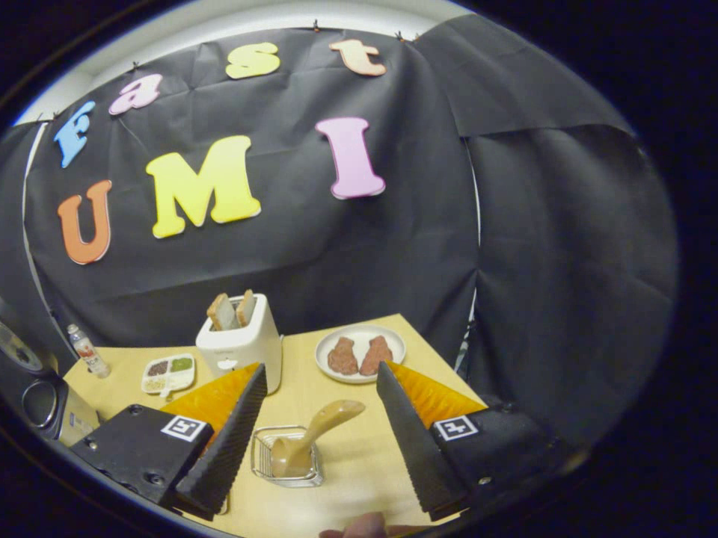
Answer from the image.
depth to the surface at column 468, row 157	30.8 inches
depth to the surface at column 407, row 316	32.9 inches
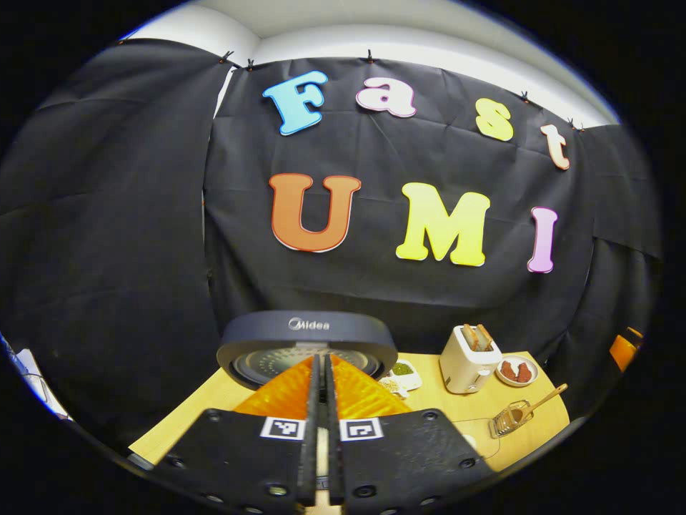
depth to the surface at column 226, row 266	31.1 inches
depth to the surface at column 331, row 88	24.8 inches
